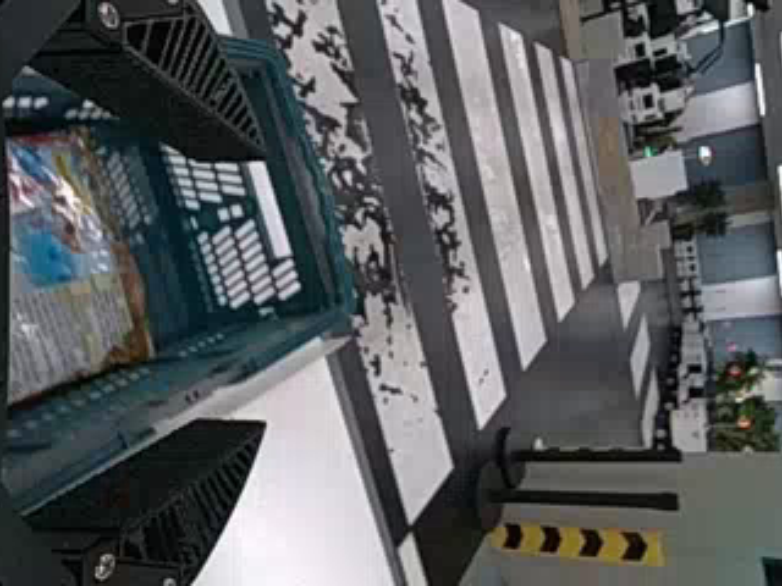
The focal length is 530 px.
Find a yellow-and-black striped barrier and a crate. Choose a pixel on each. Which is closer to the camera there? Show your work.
Yellow-and-black striped barrier: pixel (612, 545), depth: about 232.9 cm
Crate: pixel (245, 269), depth: about 43.4 cm
Comparison: 43.4 < 232.9
Closer: crate
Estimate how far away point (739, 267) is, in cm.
1296.6
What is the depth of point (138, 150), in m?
0.429
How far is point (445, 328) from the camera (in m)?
2.453
